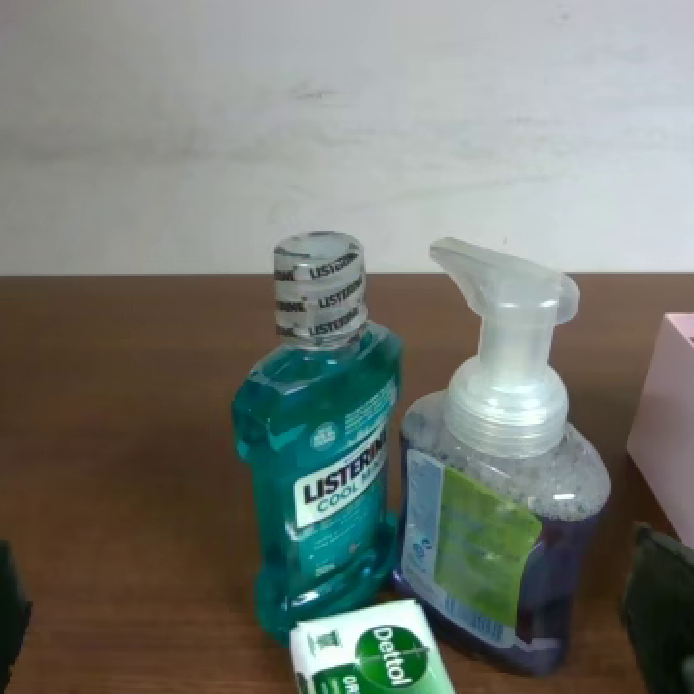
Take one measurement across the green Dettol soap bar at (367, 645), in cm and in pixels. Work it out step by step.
True span ≈ 5.7 cm
Opposite edges: (290, 645), (436, 645)
Apparent span = 436 - 290 = 146 px
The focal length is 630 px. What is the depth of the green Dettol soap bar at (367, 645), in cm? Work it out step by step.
Depth = focal length × true span / apparent span = 630 × 5.7 / 146 = 24.6 cm
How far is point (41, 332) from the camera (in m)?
0.533
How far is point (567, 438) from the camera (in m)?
0.231
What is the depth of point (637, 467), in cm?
36.5
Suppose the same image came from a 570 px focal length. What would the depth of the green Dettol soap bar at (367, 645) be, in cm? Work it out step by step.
Depth = focal length × true span / apparent span = 570 × 5.7 / 146 = 22.3 cm
